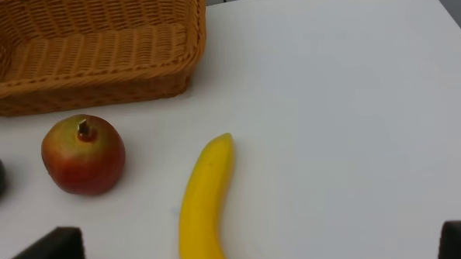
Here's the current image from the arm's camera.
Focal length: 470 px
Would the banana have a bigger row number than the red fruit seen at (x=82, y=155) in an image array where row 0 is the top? yes
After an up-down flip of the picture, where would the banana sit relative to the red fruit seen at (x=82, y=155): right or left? right
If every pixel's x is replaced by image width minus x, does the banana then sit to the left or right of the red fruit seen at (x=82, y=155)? left
